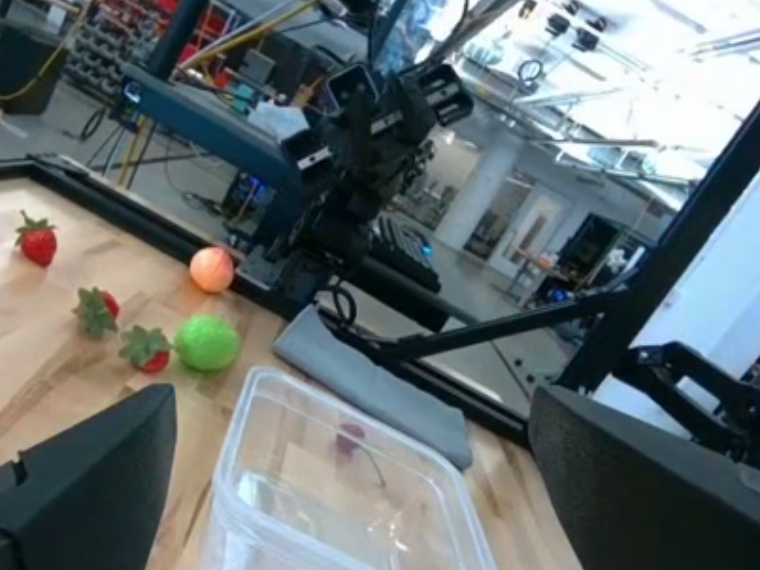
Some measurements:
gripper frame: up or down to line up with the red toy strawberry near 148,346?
Down.

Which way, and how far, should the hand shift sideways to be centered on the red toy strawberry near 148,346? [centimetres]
Left 12 cm.

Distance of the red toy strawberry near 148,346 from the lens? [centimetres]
45 cm.

